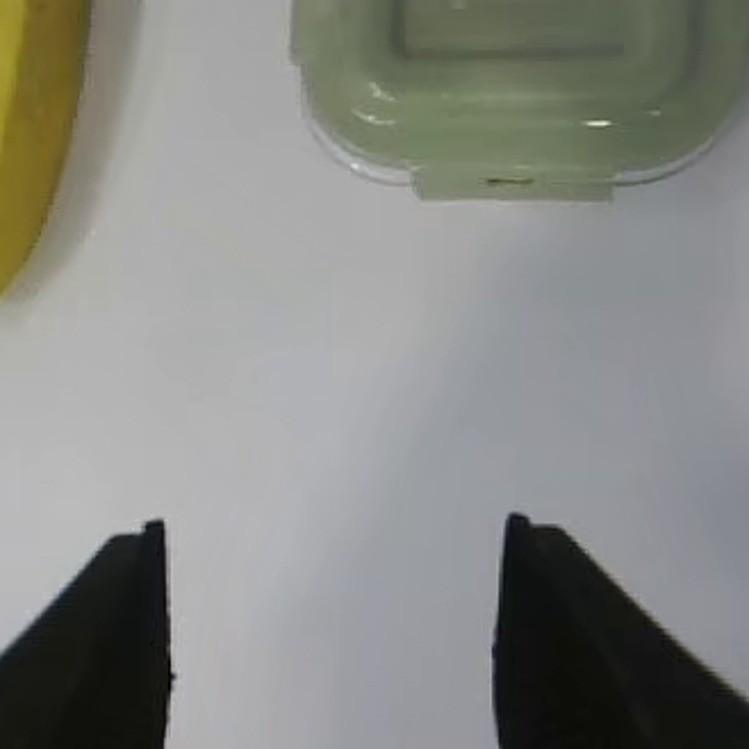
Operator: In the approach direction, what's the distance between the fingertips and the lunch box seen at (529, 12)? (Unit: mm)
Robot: 156mm along the approach axis.
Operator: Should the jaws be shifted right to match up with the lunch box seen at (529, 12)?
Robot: Yep
